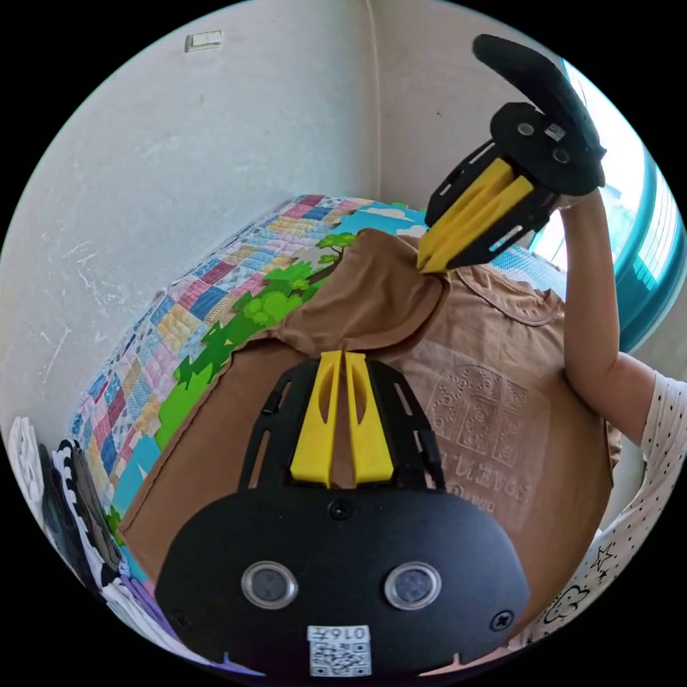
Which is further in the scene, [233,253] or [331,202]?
[331,202]

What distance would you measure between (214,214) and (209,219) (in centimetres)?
3.0

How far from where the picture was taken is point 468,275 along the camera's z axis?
1.247ft

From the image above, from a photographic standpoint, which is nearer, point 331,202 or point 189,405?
point 189,405

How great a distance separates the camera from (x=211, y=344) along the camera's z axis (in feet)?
1.289

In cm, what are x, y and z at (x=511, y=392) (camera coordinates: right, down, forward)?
(26.5, 6.9, 25.3)

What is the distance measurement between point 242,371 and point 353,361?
29.6 centimetres

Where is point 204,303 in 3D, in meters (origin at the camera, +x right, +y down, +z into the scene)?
(-0.399, -0.131, 0.480)

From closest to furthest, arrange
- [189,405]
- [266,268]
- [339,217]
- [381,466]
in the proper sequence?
[381,466], [189,405], [266,268], [339,217]

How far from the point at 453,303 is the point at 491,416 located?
226 mm

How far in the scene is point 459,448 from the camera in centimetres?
23.0

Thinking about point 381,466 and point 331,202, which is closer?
point 381,466

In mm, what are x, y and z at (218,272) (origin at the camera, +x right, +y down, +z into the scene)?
(-420, -256, 563)

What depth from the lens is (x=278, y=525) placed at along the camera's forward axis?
4.0 cm

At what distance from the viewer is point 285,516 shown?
0.043 metres

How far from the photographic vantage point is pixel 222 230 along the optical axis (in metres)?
0.665

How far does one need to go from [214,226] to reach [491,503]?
3.639 feet

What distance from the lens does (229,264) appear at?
22.92 inches

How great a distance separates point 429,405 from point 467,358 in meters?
0.106

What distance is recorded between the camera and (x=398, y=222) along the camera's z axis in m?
0.586

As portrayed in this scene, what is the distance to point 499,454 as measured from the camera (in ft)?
0.694

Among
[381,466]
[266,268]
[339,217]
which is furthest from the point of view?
[339,217]

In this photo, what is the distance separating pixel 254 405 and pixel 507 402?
0.403 m
